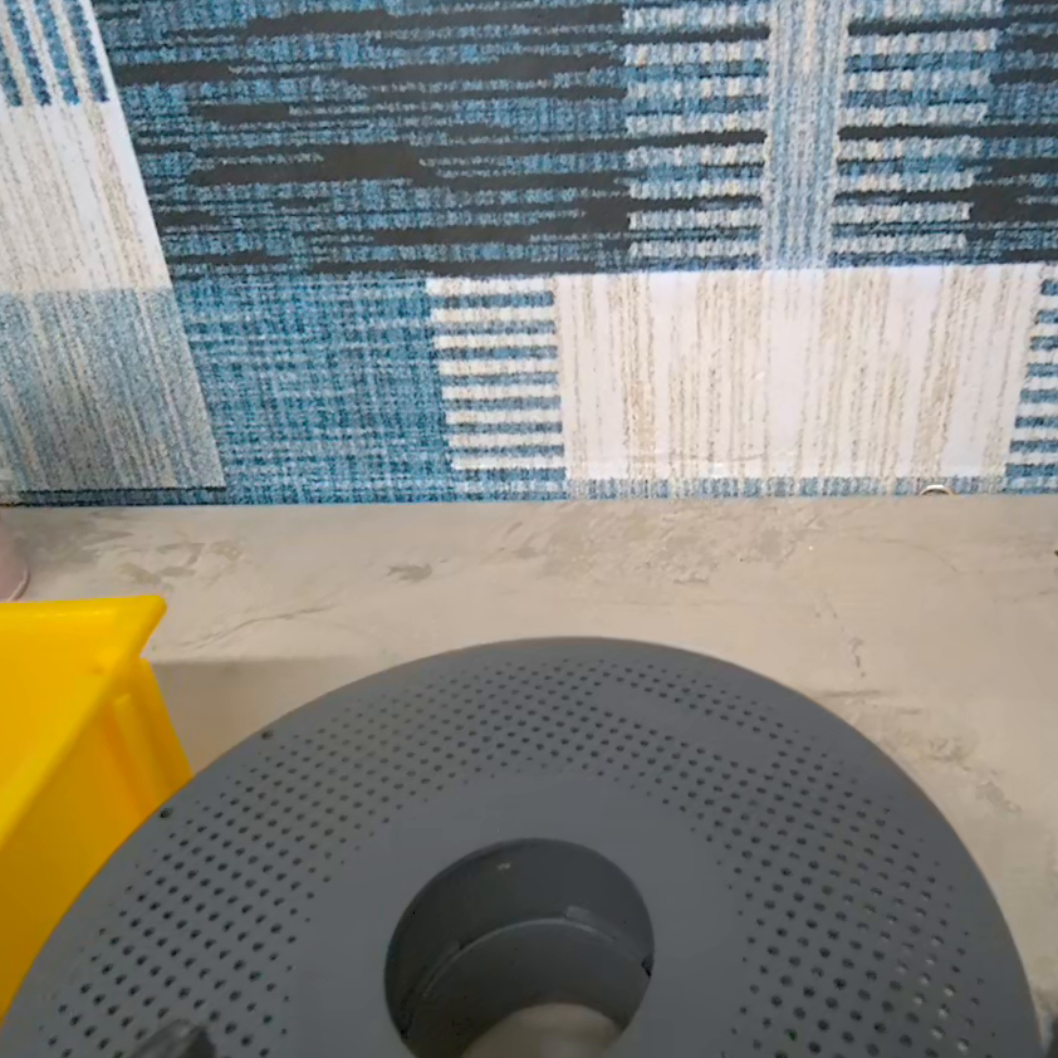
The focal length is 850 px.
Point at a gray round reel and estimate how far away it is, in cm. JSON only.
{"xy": [741, 836], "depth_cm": 20.3}
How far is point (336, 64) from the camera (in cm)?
41.0
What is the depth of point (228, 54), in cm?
41.1
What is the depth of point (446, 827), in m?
0.208
